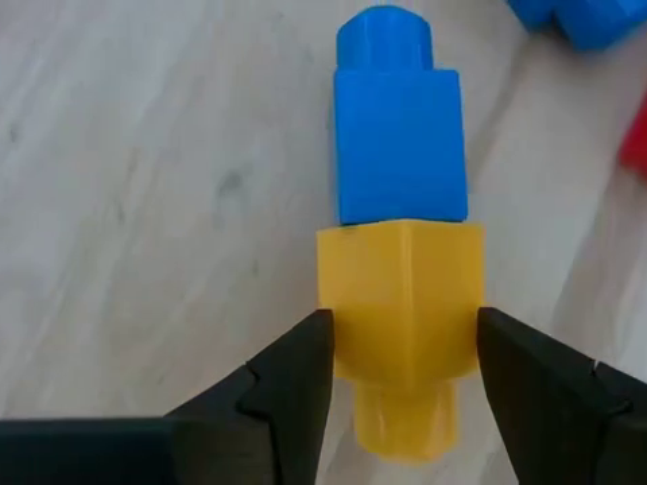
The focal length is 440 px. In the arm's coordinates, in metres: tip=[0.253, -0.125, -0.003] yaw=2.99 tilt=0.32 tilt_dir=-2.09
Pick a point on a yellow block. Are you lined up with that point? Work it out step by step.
Yellow block: at (401, 317)
Where the gripper would land: (401, 322)
Gap right in the picture ≈ -0.003 m
Gap up in the picture ≈ 0.005 m
Picture right, in the arm's axes = (cos(yaw), sin(yaw)) = (cos(2.99), sin(2.99)) = (-0.989, 0.151)
Picture up, in the arm's axes = (-sin(yaw), cos(yaw)) = (-0.151, -0.989)
Move = gap right · picture right + gap up · picture up = -0.003 · (-0.989, 0.151) + 0.005 · (-0.151, -0.989) = (0.002, -0.005) m
Target = tip + move = (0.253, -0.125) + (0.002, -0.005) = (0.255, -0.130) m
Length of the move = √(0.002² + (-0.005)²) = 0.005 m
Lined up (within 0.02 m)? 0.005 < 0.02, so yes
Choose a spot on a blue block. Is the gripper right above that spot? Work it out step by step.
Blue block: at (399, 128)
Where the gripper would land: (401, 322)
Gap right in the picture ≈ -0.001 m
Gap up in the picture ≈ 0.048 m
Picture right, in the arm's axes = (cos(yaw), sin(yaw)) = (cos(2.99), sin(2.99)) = (-0.989, 0.151)
Picture up, in the arm's axes = (-sin(yaw), cos(yaw)) = (-0.151, -0.989)
Move = gap right · picture right + gap up · picture up = -0.001 · (-0.989, 0.151) + 0.048 · (-0.151, -0.989) = (-0.006, -0.048) m
Target = tip + move = (0.253, -0.125) + (-0.006, -0.048) = (0.247, -0.173) m
Length of the move = √((-0.006)² + (-0.048)²) = 0.048 m
Lined up (within 0.02 m)? 0.048 ≥ 0.02, so no
